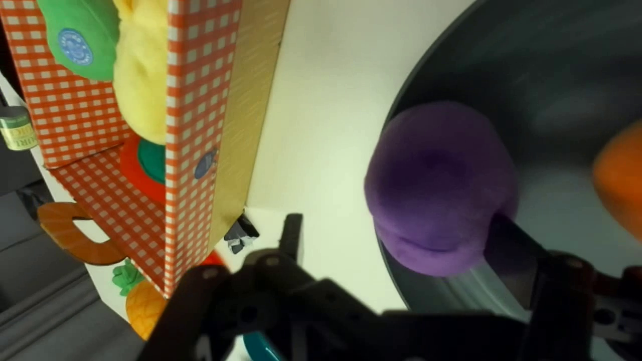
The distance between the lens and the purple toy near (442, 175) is 5.8 inches.
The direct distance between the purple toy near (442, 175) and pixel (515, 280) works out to 1.9 inches.
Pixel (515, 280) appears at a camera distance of 5.4 inches.
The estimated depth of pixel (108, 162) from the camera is 13.7 inches.
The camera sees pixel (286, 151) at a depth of 11.1 inches.
